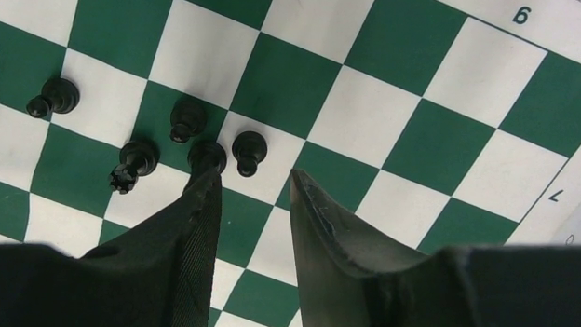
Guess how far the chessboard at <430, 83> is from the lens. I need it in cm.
Around 16.9 cm
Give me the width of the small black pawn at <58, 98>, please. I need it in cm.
Around 1.3 cm
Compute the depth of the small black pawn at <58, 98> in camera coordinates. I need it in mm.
Around 168 mm
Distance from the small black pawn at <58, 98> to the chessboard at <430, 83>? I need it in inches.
Around 6.2 in
